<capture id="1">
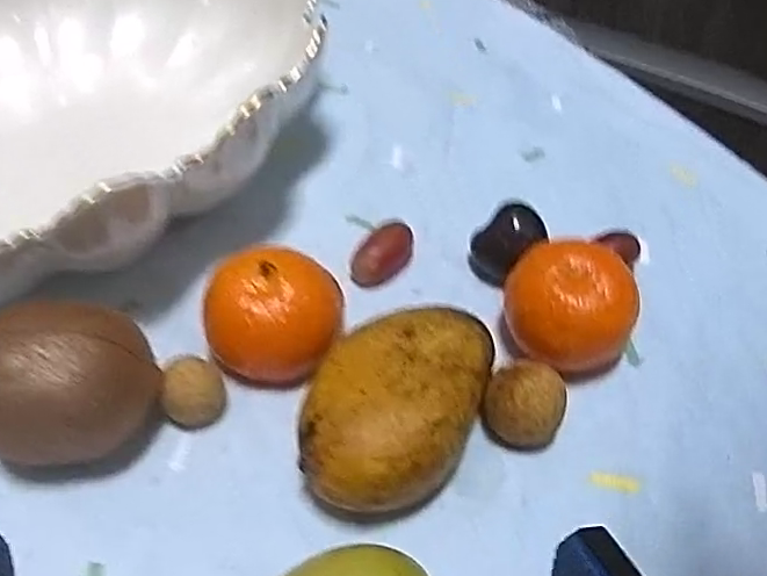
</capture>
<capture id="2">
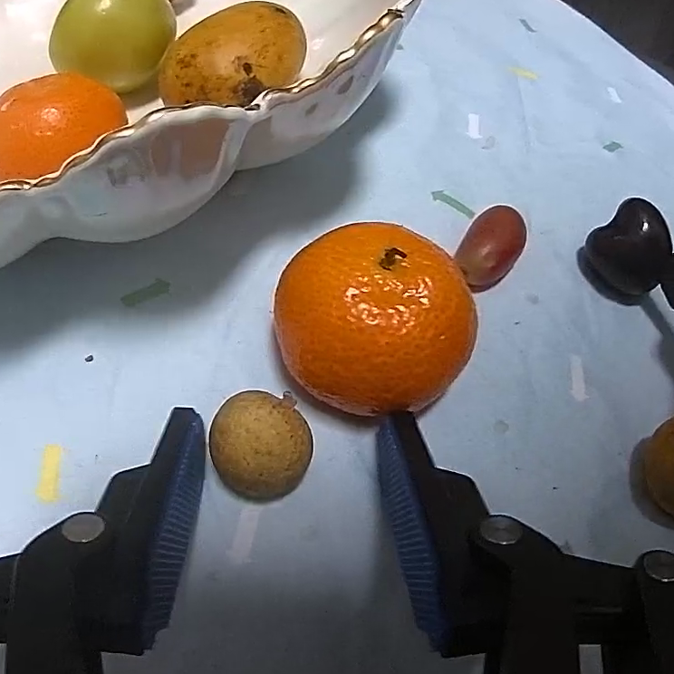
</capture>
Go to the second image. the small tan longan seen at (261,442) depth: 10.8 centimeters
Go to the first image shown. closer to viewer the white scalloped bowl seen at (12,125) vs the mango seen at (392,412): the mango
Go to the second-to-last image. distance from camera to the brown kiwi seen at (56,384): 19.7 centimeters
